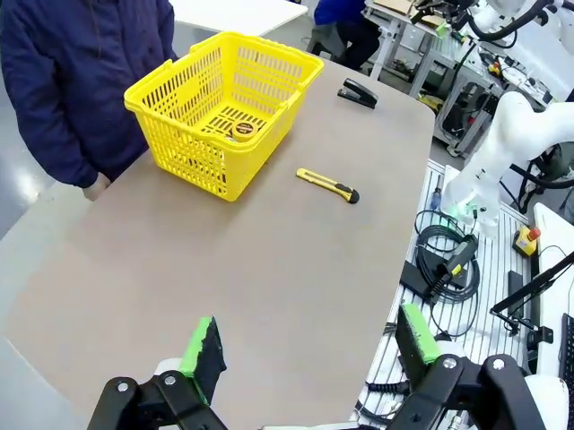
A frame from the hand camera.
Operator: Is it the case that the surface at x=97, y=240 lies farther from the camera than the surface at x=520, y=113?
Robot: no
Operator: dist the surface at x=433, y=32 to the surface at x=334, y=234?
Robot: 188.8 cm
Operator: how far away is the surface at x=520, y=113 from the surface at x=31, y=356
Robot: 116.5 cm
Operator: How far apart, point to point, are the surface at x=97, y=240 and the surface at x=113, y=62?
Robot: 40.0 cm
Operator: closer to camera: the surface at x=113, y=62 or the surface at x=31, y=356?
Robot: the surface at x=31, y=356
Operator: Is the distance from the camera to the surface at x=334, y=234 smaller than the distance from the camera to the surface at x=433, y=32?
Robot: yes
